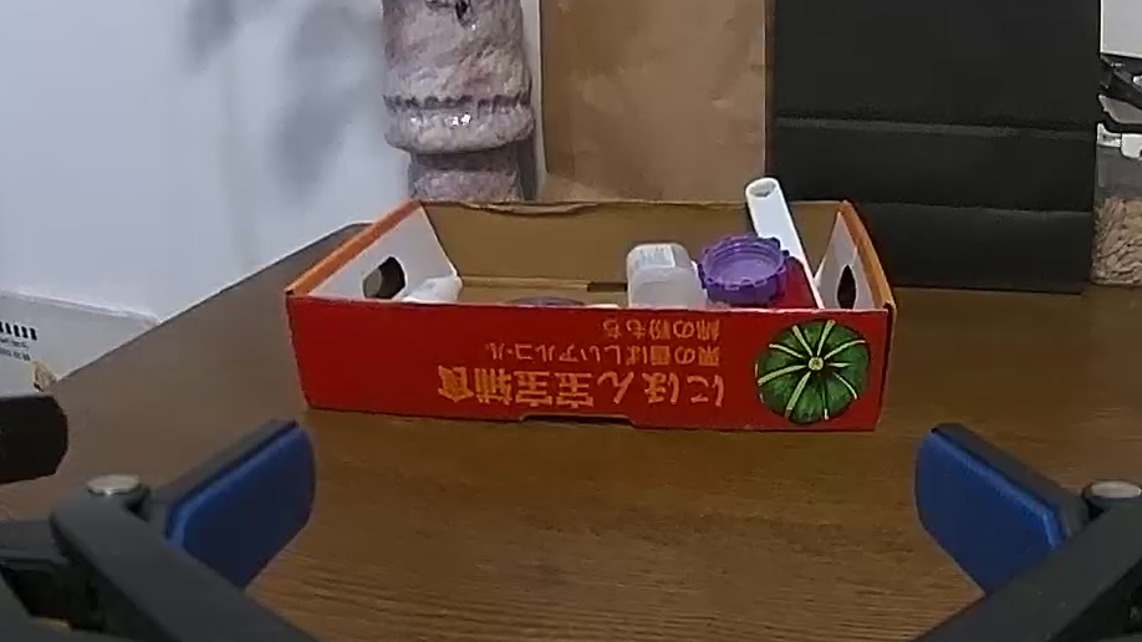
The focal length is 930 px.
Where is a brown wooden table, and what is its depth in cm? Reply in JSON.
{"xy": [617, 509], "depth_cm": 41.1}
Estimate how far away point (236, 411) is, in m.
0.51
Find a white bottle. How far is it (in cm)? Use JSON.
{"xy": [661, 273], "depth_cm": 52.6}
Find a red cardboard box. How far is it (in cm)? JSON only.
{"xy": [592, 366], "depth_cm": 47.7}
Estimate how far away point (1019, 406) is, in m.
0.49
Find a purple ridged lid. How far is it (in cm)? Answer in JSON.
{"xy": [742, 269], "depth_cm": 53.2}
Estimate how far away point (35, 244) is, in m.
1.13
